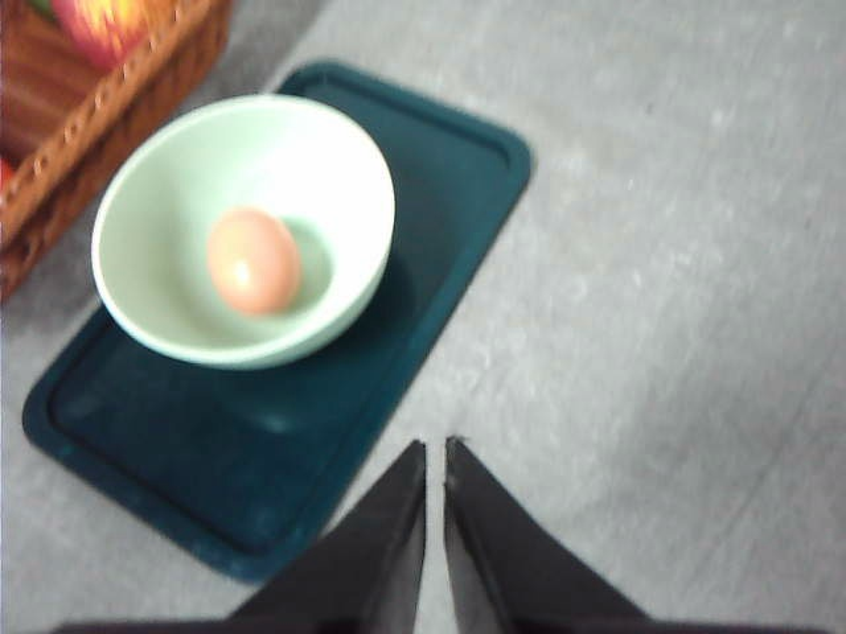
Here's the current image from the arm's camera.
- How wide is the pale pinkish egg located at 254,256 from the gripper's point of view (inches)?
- It measures about 1.6 in.
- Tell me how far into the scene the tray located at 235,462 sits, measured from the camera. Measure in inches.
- About 11.0 in.
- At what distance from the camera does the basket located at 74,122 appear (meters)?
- It's 0.282 m away.
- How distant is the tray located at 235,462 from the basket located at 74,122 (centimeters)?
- Approximately 17.7 cm.
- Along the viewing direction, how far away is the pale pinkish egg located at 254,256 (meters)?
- That's 0.271 m.
